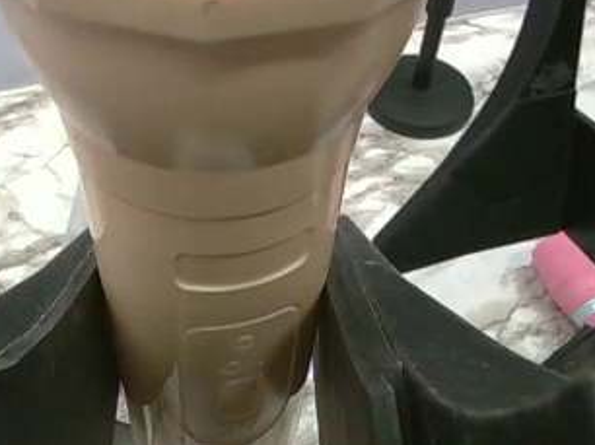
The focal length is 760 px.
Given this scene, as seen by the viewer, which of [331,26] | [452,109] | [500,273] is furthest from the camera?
[452,109]

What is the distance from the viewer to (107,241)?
100mm

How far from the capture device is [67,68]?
7.0 centimetres

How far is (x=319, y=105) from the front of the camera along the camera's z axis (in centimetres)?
7.5

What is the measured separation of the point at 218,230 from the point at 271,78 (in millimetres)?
27

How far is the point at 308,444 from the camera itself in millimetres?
524

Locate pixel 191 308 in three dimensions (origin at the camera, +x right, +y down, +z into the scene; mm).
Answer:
(-14, 11, 103)

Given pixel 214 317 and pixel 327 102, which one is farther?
pixel 214 317

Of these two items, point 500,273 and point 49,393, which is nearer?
point 49,393

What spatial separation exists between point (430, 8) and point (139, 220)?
0.623 m

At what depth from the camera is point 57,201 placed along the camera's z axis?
25.80 inches

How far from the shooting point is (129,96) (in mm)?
70

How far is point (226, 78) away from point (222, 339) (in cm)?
5.1

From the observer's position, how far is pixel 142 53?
0.065 metres

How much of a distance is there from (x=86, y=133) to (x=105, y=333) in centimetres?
4.6

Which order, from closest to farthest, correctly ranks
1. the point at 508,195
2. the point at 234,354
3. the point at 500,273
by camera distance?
1. the point at 234,354
2. the point at 508,195
3. the point at 500,273

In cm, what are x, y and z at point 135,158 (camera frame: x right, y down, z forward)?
(-1.7, -0.7, 8.1)

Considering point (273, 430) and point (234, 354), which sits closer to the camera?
point (234, 354)

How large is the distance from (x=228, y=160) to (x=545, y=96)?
0.217 meters

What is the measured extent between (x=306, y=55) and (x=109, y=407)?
0.077 m

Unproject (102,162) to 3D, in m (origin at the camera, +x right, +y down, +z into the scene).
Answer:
(-0.022, -0.007, 0.084)

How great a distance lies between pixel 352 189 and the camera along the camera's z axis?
2.247 ft

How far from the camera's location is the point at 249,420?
128 mm
